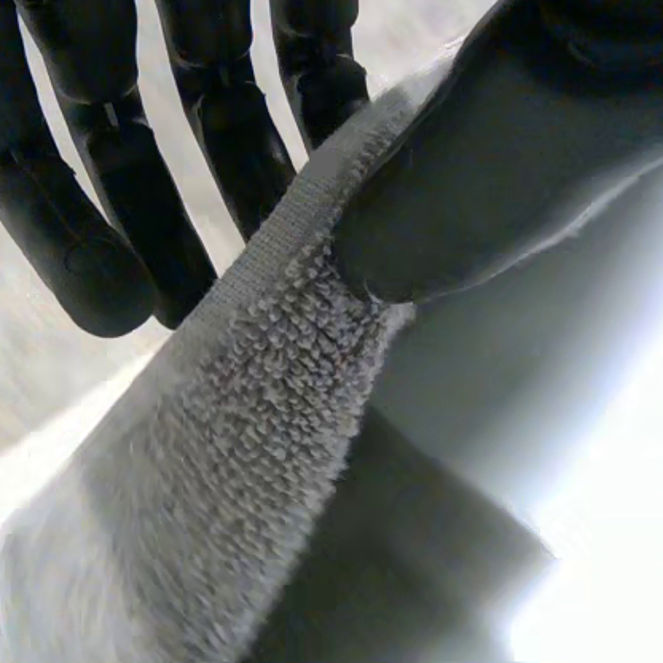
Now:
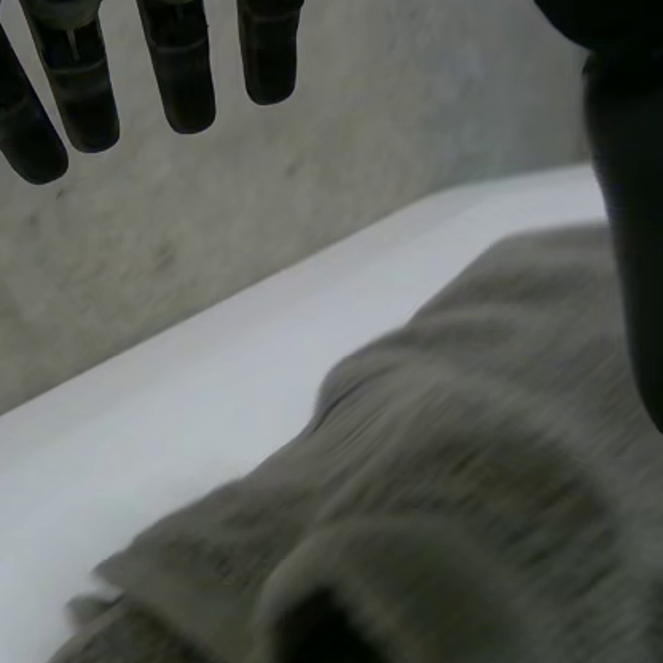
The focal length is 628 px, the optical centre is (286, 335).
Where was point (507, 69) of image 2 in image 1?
out of view
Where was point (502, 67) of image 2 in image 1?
out of view
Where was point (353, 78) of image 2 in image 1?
out of view
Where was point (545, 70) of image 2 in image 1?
out of view
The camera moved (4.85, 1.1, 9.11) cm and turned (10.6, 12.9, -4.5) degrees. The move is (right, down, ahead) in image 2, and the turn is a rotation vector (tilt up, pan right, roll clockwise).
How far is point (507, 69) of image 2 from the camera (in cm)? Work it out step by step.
Match in image 1: out of view, so can't triangulate
Depth ≈ 101.9 cm
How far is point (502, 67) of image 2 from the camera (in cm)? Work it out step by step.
Match in image 1: out of view, so can't triangulate
Depth ≈ 101.3 cm
